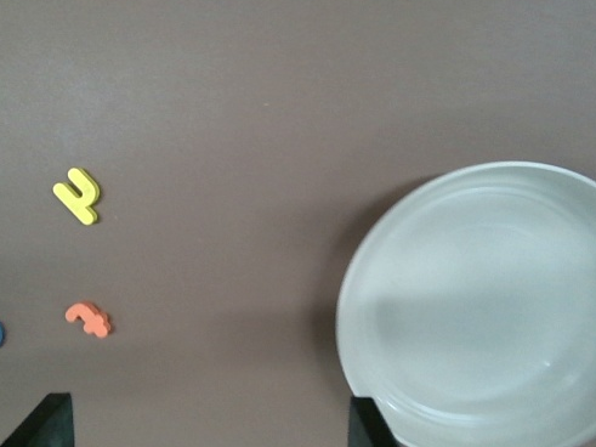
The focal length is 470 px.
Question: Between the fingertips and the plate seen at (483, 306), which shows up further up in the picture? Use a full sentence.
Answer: In the picture, the plate seen at (483, 306) appears further up.

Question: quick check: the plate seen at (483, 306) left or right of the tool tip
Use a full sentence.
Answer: Relative to the end effector, the plate seen at (483, 306) falls on the right.

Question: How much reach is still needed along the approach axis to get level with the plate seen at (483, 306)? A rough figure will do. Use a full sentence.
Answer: The approach depth from the fingertips to the plate seen at (483, 306) is about 14 cm.

